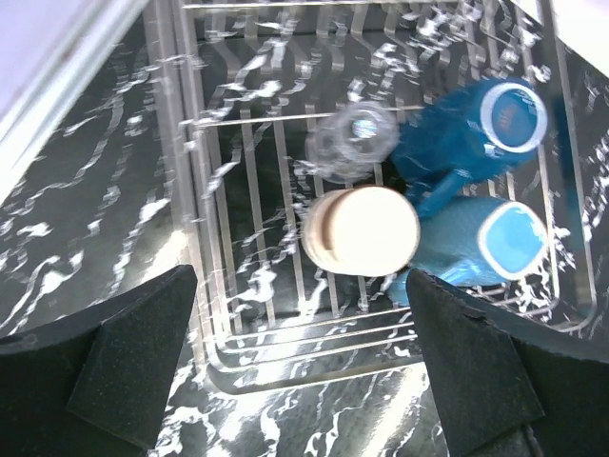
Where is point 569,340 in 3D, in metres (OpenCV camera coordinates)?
(0.059, 0.024, 0.082)

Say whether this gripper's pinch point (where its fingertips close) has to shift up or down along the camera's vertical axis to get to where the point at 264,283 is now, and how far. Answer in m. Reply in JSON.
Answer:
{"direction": "down", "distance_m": 0.030}

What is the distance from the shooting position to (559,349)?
7.3 centimetres

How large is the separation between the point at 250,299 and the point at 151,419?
250 millimetres

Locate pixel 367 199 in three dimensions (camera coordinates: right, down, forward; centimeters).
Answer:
(4.4, -2.3, 26.4)

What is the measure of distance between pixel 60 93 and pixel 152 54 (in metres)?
0.091

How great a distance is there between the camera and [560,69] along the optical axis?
0.423 m

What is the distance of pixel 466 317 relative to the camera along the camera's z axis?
99 millimetres

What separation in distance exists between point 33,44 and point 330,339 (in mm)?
388

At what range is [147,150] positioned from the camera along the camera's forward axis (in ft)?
1.140

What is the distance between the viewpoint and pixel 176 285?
0.127 m

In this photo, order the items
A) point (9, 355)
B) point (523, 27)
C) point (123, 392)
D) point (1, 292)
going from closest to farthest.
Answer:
1. point (9, 355)
2. point (123, 392)
3. point (1, 292)
4. point (523, 27)

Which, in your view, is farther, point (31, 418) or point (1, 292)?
point (1, 292)

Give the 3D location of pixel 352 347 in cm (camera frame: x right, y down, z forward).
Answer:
(4.7, 11.7, 37.4)

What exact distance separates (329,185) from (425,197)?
0.342 feet

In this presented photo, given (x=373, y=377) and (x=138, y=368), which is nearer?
(x=138, y=368)

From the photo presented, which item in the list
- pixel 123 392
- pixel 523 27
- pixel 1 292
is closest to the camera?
pixel 123 392

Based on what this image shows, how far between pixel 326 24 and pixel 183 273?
34.0cm

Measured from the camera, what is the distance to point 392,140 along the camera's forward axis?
281mm

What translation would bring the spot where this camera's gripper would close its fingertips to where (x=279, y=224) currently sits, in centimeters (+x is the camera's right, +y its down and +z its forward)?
(-2.4, -2.7, 21.6)

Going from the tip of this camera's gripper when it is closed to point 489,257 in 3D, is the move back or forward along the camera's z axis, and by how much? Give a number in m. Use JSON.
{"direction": "forward", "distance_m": 0.107}

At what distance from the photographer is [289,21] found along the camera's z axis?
0.372m

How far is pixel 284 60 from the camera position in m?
0.371

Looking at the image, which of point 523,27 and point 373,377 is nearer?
point 373,377

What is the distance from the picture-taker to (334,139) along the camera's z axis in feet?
0.927

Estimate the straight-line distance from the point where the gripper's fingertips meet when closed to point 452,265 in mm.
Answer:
170
